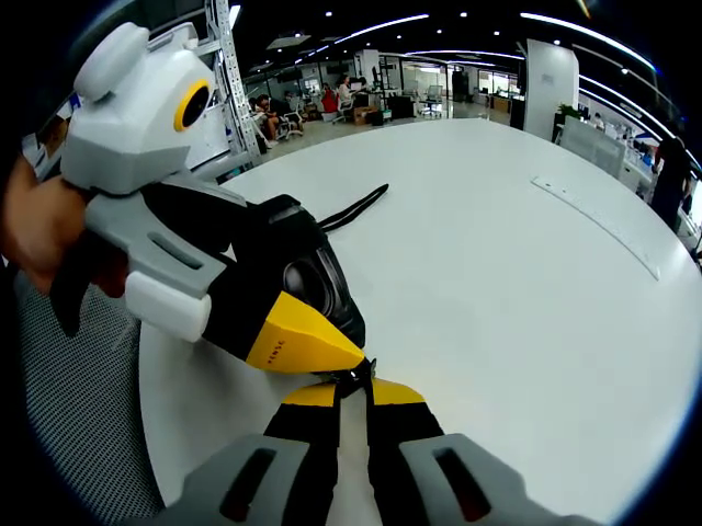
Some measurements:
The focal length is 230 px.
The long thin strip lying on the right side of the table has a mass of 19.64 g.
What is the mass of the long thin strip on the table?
The strip has a mass of 19.64 g.

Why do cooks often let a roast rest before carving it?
Resting helps the meat hold on to its juices when it is cut.

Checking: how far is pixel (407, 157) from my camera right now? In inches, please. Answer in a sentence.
From the viewpoint of this photo, pixel (407, 157) is 14.1 inches away.

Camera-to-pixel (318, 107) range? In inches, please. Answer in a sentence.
The camera sees pixel (318, 107) at a depth of 174.7 inches.

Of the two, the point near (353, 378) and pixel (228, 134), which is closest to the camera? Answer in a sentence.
Between the point near (353, 378) and pixel (228, 134), the one closer to the camera is the point near (353, 378).

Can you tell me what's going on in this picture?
Grippers with yellow tips are working around a black object with a strap on a white table, with a busy open-plan office in the background.

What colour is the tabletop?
The tabletop is white.

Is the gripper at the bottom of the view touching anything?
Its tips are at a small dark piece beside the black object, where the other gripper's tip also reaches.

